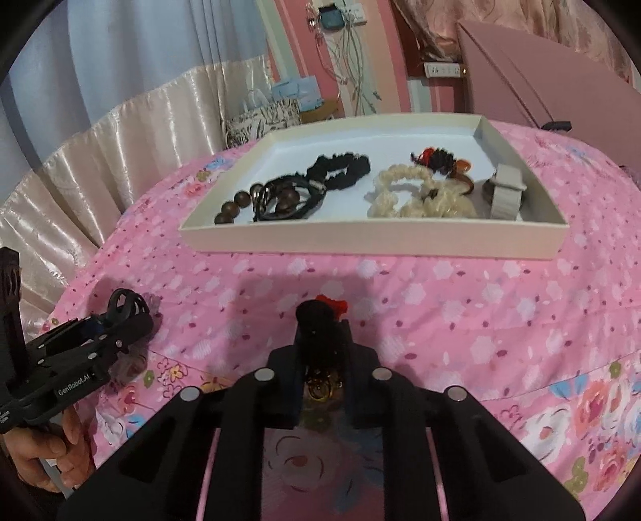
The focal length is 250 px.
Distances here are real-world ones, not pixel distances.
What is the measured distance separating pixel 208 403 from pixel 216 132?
666mm

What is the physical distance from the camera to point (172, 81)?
0.406 m

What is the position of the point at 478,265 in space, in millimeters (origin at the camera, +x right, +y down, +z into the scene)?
(103, 2, 139)

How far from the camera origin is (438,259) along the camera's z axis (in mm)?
152

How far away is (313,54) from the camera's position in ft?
2.406

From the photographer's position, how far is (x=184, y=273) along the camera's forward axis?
0.211 m

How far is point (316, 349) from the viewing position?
10.3cm

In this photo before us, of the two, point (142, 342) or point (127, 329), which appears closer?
point (127, 329)

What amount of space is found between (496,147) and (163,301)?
386 mm

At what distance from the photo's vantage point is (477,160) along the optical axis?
0.727ft

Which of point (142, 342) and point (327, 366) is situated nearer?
point (327, 366)

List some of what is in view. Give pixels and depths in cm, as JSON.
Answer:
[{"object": "black-and-red tasselled charm", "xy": [320, 320], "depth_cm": 10.4}]

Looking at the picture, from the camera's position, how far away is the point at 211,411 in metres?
0.063

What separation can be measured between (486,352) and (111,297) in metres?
0.264

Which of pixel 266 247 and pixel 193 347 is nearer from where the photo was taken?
pixel 193 347

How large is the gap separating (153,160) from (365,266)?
60.1 cm

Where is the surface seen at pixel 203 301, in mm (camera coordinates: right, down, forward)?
(-94, 31, 180)

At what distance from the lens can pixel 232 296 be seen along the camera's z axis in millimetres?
175
